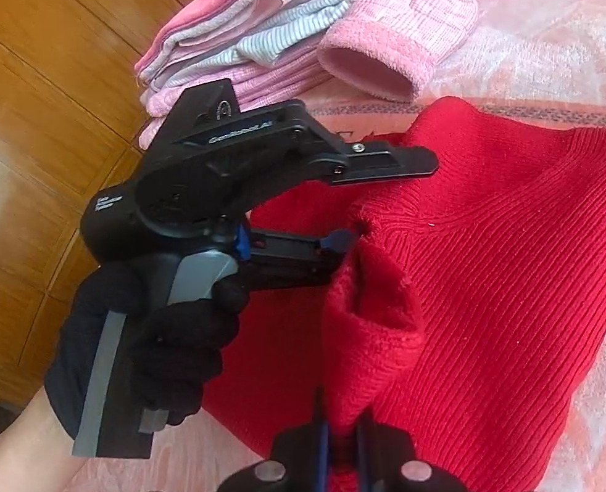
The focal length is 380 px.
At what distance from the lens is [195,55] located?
0.518m

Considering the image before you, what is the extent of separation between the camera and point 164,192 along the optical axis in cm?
16.4

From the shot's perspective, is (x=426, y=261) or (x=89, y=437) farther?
(x=426, y=261)

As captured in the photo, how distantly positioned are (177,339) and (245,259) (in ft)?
0.208

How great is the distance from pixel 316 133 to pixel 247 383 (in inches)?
7.55

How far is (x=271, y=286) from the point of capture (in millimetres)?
252

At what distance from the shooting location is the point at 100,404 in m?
0.146

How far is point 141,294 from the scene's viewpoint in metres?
0.173

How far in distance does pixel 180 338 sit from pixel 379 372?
100 millimetres

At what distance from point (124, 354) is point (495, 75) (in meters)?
0.371

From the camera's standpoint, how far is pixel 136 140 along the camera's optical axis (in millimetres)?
1642

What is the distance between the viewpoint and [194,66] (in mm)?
509

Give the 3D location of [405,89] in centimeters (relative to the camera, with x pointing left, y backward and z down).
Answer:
(-9.6, -34.6, -16.0)

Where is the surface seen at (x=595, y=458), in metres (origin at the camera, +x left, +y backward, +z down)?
(-0.140, -0.119, 0.097)

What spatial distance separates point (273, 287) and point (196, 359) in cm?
9.5

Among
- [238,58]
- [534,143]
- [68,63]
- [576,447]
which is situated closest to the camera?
[576,447]

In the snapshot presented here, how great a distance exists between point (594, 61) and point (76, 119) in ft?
5.858

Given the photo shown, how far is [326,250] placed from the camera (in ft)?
0.756

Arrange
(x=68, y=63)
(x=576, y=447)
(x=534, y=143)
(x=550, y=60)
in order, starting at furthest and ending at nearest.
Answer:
(x=68, y=63) → (x=550, y=60) → (x=534, y=143) → (x=576, y=447)

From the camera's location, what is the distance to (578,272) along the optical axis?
141 millimetres

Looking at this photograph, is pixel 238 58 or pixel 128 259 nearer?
pixel 128 259

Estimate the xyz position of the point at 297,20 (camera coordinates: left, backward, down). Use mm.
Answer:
(14, -411, -282)

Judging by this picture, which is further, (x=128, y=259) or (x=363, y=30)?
(x=363, y=30)
